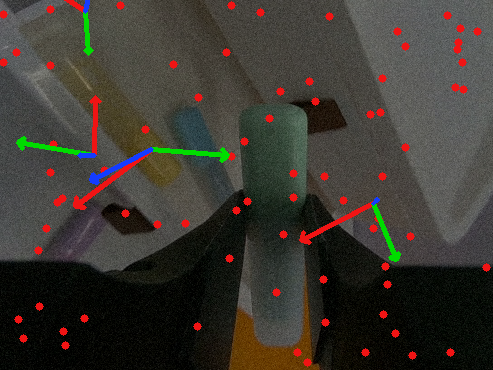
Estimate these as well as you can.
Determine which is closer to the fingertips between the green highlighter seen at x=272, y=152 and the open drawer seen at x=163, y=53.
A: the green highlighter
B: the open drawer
A
